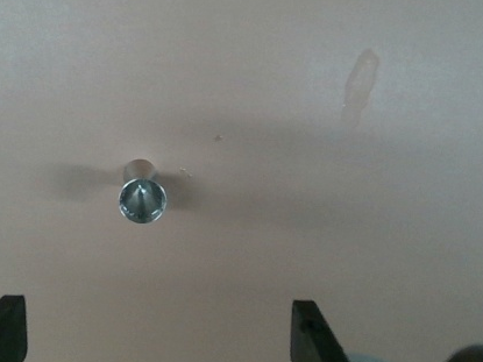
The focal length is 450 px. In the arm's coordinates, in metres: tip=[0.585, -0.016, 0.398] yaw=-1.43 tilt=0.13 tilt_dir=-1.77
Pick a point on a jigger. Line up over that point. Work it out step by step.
Jigger: at (140, 196)
Going straight down, the gripper lands at: (138, 158)
Error right in the image ≈ -0.002 m
Error up in the image ≈ -0.025 m
Image right, in the arm's axes = (cos(yaw), sin(yaw)) = (cos(-1.43), sin(-1.43)) = (0.140, -0.990)
Image up, in the arm's axes = (-sin(yaw), cos(yaw)) = (0.990, 0.140)
Move = error right × image right + error up × image up = -0.002 × (0.140, -0.990) + (-0.025) × (0.990, 0.140) = (-0.025, -0.002) m
Target = tip + move = (0.585, -0.016) + (-0.025, -0.002) = (0.560, -0.018) m
Distance to move = √((-0.025)² + (-0.002)²) = 0.025 m
Already lined up (within 0.02 m)? 0.025 ≥ 0.02, so no
